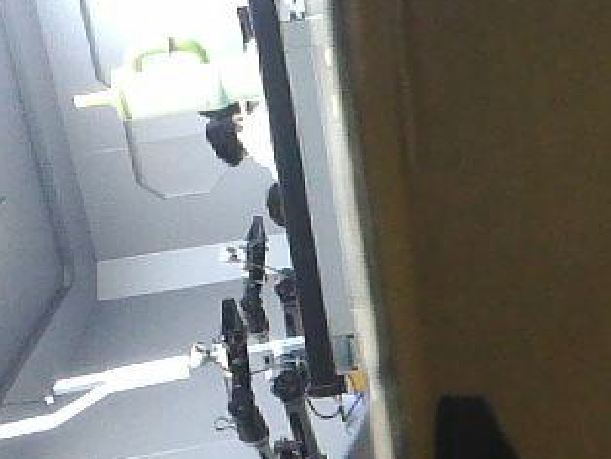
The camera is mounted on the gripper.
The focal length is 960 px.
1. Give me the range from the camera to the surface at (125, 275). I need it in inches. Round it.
230 in
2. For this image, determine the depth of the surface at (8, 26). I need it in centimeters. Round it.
526 cm
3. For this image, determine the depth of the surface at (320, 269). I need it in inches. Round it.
81 in
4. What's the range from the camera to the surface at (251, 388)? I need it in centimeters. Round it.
243 cm
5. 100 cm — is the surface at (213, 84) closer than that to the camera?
No
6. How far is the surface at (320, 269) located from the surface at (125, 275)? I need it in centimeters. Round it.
394 cm
